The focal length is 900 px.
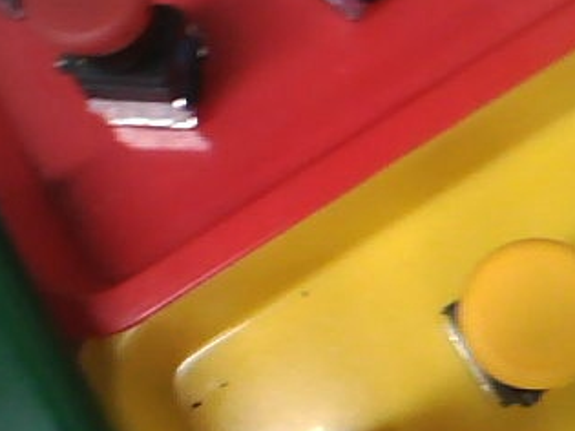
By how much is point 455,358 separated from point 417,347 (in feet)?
0.043

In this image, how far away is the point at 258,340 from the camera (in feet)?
0.993

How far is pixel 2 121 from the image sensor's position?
32.5 centimetres

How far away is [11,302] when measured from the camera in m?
0.250

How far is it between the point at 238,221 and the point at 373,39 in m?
0.090

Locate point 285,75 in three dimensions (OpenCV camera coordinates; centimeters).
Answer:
(-0.1, -4.9, 32.5)

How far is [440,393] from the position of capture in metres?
0.295

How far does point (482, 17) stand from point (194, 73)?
10.4 centimetres

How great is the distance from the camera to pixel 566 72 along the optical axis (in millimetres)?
294

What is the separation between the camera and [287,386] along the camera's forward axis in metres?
0.299

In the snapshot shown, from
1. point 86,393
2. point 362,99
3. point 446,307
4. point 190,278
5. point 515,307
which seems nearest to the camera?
point 515,307

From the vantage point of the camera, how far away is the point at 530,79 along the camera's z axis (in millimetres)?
288

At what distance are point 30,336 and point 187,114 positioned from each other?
0.100 metres

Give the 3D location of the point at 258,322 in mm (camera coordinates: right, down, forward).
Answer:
(-10, 36, 304)

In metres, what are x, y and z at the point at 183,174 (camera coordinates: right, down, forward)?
(-0.037, -0.014, 0.319)

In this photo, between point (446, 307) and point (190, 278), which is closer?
point (190, 278)

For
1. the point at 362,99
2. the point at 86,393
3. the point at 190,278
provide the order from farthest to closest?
the point at 362,99, the point at 190,278, the point at 86,393

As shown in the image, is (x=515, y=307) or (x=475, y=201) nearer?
(x=515, y=307)

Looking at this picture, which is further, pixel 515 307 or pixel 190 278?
pixel 190 278

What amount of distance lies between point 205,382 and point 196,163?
77 mm

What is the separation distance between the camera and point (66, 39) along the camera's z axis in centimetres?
25.5

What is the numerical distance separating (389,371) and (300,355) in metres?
0.031

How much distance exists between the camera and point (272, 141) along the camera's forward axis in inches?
12.58
